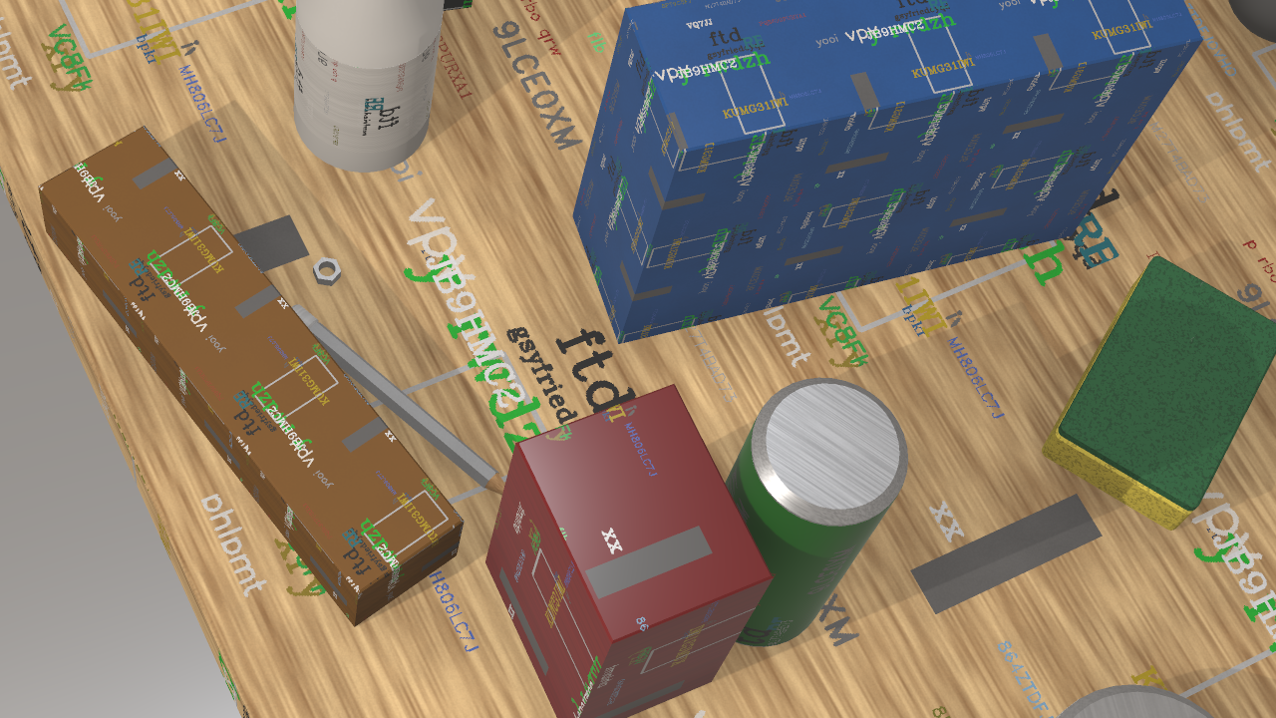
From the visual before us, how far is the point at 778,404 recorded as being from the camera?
743 mm

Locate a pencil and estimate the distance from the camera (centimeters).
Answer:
(404, 406), 85.9 centimeters

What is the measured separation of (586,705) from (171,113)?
306mm

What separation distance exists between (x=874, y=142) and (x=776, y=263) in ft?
0.28

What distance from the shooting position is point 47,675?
4.783 ft

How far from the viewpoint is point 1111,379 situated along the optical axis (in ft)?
2.92

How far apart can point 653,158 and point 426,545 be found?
16.1 cm

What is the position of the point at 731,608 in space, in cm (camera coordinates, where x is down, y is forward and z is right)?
(8.3, 74.9, 3.1)

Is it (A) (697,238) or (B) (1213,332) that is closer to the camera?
(A) (697,238)

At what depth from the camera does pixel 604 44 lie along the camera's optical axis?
954mm

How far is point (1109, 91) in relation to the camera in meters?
0.83

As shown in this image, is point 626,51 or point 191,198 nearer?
point 626,51

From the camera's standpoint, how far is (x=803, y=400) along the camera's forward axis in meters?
0.74

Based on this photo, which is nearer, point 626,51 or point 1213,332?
point 626,51

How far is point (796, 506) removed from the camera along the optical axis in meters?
0.73

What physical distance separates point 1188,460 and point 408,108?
33.4cm

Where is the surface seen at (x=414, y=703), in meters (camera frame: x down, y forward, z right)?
(0.125, 0.818, -0.081)

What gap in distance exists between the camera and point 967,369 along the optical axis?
91.2 cm
